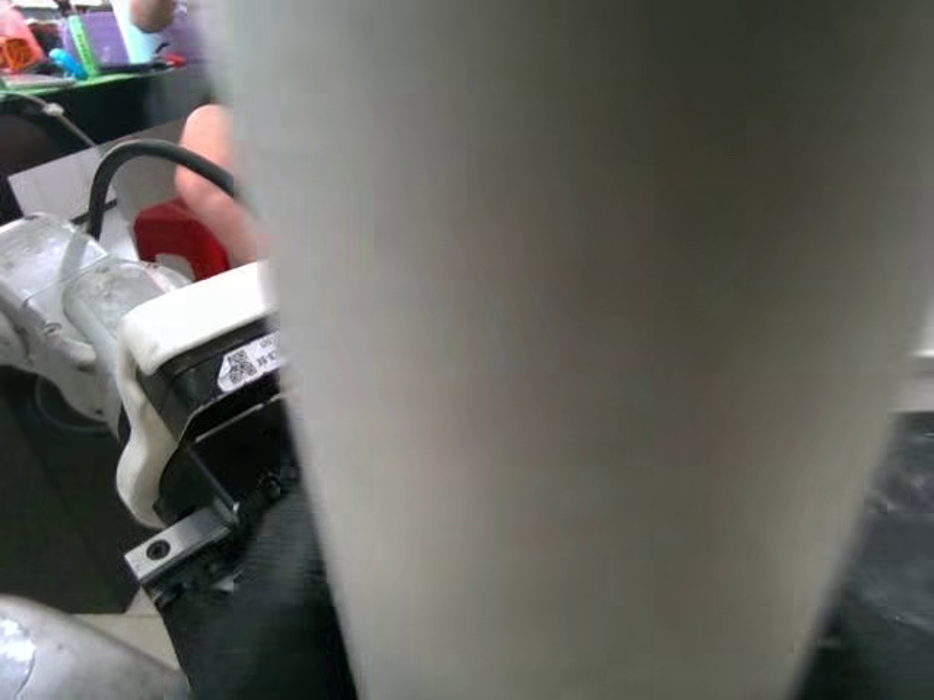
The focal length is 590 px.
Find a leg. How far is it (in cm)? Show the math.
Pixel: (568, 350)
Edges: (283, 349), (911, 349)
Span in pixels = 911 - 283 = 628 px
Real span ≈ 5.4 cm
Distance = focal length * real span / span in pixels = 590 * 5.4 / 628 = 5.1 cm
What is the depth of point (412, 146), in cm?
4.4
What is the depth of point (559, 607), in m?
0.062
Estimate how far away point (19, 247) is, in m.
0.204
